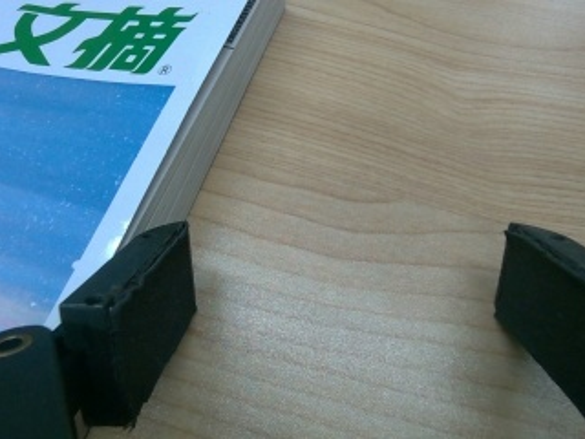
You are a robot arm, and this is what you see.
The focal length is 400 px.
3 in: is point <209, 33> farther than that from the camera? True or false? true
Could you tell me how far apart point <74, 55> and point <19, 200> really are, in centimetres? 5.2 cm
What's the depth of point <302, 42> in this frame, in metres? 0.151 m
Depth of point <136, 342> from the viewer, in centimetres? 6.5 cm
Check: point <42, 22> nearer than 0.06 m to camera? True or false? false
